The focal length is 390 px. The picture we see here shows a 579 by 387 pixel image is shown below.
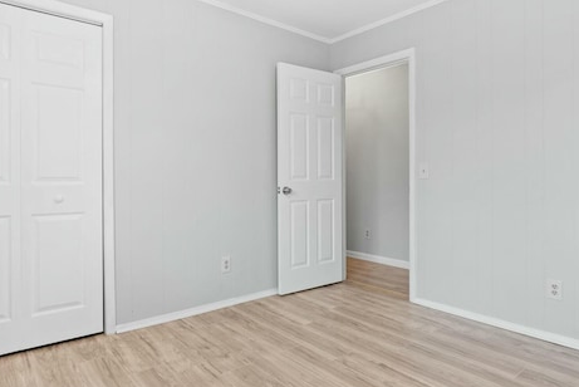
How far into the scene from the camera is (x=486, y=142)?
9.59 ft

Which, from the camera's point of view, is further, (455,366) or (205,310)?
(205,310)

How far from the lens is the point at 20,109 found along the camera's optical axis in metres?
2.18

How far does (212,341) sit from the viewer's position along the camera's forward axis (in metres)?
2.51

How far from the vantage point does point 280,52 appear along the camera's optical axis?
3.56 metres

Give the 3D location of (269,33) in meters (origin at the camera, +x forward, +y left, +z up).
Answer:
(3.46, 0.19, 1.44)

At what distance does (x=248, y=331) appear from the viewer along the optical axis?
8.82 feet

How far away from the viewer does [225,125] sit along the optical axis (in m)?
3.16

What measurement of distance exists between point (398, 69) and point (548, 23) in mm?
2208

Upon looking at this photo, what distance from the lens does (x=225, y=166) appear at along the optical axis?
317 centimetres

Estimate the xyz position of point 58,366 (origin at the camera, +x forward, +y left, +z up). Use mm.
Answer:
(2096, 1294, -964)

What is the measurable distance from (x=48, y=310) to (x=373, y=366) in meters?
1.98

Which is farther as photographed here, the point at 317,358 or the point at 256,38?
the point at 256,38

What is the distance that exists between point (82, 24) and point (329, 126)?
2.26 meters

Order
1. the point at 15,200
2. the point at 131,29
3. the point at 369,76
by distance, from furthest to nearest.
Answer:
the point at 369,76 → the point at 131,29 → the point at 15,200

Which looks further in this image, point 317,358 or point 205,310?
point 205,310

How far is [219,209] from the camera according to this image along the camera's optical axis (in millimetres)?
3137

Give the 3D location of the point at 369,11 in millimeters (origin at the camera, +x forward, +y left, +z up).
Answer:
(3348, -678, 1555)

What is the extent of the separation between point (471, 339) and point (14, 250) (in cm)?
291

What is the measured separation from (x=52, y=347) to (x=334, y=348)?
1751 millimetres

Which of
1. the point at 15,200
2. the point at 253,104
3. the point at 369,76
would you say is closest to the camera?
the point at 15,200

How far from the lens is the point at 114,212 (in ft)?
8.39

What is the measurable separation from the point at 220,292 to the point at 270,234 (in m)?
0.68
